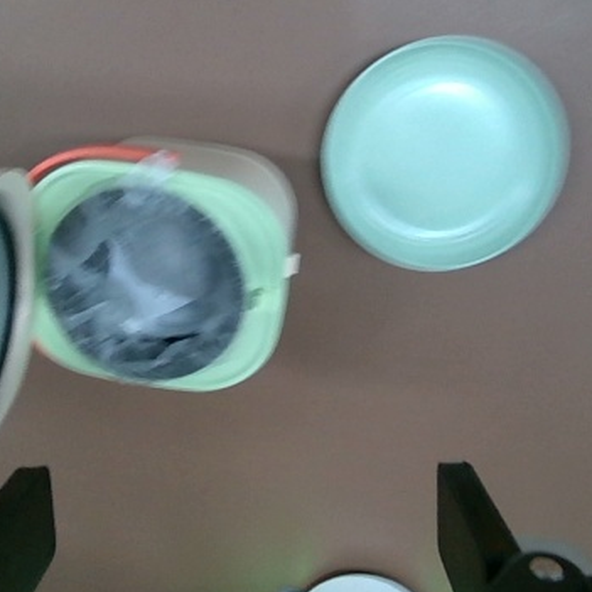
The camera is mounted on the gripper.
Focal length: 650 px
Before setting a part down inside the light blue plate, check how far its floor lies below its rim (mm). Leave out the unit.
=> 16
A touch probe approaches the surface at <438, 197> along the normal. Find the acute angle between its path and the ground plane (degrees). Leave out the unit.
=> 87
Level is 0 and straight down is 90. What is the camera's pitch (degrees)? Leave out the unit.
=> 67
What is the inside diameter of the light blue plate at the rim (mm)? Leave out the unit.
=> 186
